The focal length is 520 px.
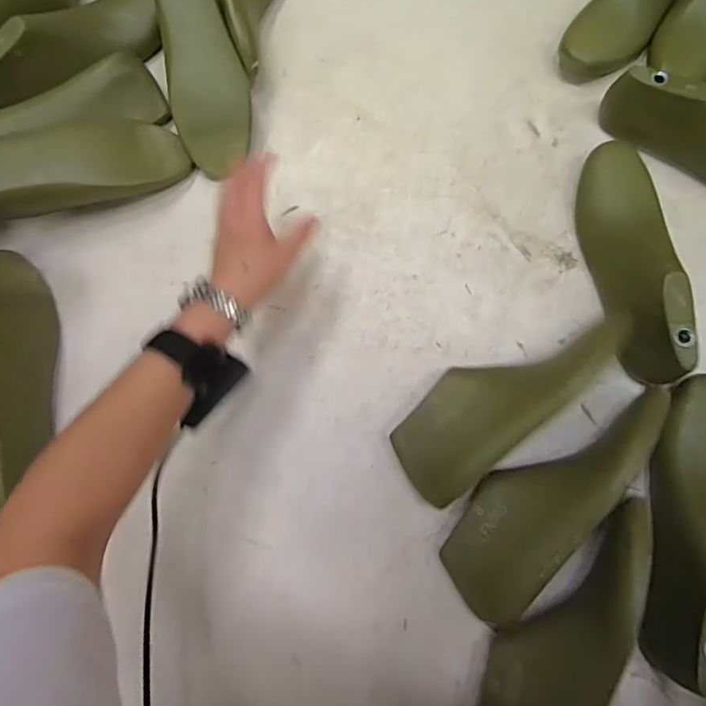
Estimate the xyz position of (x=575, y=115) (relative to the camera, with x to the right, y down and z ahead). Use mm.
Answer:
(259, -276, 547)

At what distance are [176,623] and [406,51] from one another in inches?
25.15

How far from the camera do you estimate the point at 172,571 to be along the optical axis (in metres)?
0.525

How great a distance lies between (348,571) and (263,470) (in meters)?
0.121

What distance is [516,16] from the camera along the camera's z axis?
1.861 ft

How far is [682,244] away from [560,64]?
0.825ft

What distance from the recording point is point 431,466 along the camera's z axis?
1.598 feet

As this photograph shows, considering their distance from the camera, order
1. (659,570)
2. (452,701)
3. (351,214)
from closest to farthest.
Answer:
(659,570)
(452,701)
(351,214)

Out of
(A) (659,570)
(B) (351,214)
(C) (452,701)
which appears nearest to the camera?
(A) (659,570)

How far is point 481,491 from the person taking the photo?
49.6cm

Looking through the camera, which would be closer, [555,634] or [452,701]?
[555,634]

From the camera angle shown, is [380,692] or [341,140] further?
[341,140]

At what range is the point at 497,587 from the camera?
0.463 metres

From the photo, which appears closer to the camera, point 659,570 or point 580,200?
point 659,570

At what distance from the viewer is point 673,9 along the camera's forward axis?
52.0cm

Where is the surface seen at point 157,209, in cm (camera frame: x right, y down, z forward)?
(-21.4, -16.5, 58.4)

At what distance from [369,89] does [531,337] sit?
1.126 ft

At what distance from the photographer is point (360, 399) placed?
53.8 cm

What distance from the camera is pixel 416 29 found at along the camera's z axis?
1.911 ft

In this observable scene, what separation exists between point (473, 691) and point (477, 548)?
12.0cm

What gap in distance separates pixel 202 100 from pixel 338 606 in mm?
517

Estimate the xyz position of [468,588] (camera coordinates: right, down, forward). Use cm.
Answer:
(10.2, 19.4, 47.6)

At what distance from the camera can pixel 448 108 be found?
1.845 ft
